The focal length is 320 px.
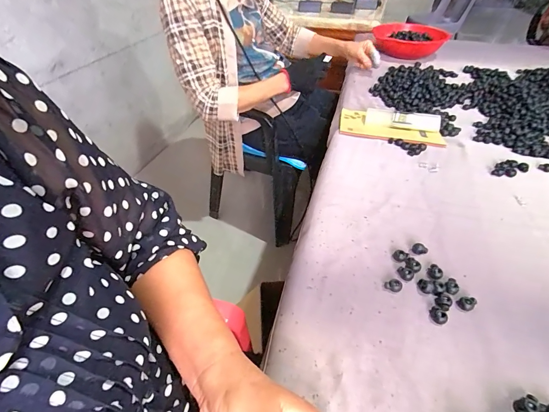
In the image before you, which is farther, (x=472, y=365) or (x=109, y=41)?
(x=109, y=41)

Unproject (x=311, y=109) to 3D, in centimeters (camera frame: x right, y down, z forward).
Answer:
(11.5, -30.3, 99.3)

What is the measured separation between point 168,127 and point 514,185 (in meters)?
1.543

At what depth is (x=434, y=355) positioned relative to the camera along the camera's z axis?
34.0 centimetres

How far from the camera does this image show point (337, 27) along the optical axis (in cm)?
185.6

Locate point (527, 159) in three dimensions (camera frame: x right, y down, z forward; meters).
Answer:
(0.484, -0.089, 0.619)

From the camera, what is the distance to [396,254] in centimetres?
43.4

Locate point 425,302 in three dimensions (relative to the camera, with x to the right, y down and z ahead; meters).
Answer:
(0.182, 0.116, 0.386)

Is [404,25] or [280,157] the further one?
[404,25]

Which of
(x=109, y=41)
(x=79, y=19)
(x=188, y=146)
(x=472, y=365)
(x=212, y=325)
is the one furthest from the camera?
(x=188, y=146)

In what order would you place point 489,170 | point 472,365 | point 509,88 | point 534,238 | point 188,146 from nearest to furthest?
point 472,365, point 534,238, point 489,170, point 509,88, point 188,146

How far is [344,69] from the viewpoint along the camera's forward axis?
3.530 ft

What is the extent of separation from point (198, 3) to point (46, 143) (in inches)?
28.74

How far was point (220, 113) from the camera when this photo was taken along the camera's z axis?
83.2cm

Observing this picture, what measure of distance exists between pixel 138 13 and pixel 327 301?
1444 millimetres

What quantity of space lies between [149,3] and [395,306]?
61.07 inches

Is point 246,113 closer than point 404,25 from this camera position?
Yes

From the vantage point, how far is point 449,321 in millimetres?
369

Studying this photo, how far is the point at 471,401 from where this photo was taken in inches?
12.10

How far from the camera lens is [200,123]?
1729 millimetres

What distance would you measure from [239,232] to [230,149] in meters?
0.345

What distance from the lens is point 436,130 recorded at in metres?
0.703

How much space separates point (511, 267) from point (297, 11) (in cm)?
206.3
